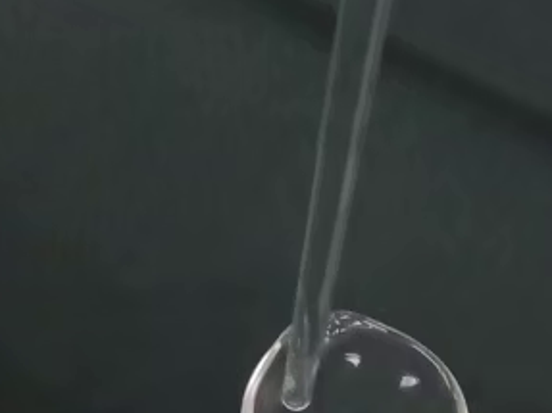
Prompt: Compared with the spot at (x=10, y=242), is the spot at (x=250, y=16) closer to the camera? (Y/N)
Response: N

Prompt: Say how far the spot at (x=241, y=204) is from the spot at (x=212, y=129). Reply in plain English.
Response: ~4.5 cm

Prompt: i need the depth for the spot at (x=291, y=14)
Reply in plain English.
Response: Looks like 58.9 cm.

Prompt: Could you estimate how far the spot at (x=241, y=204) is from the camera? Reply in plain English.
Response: Close to 51.4 cm.

